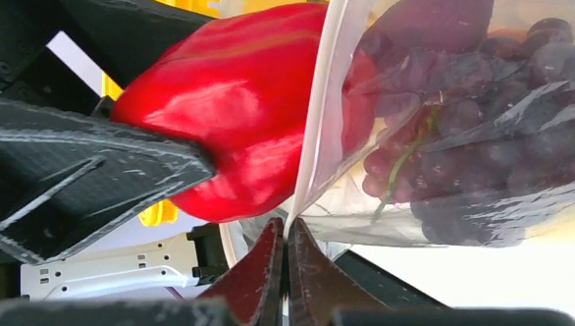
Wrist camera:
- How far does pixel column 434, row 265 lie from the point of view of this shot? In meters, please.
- ~0.389 m
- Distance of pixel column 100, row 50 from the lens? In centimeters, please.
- ~19.3 cm
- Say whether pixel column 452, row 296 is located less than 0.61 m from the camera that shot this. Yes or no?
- yes
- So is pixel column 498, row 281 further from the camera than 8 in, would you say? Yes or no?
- yes
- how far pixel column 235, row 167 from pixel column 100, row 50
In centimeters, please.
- ~10.0 cm
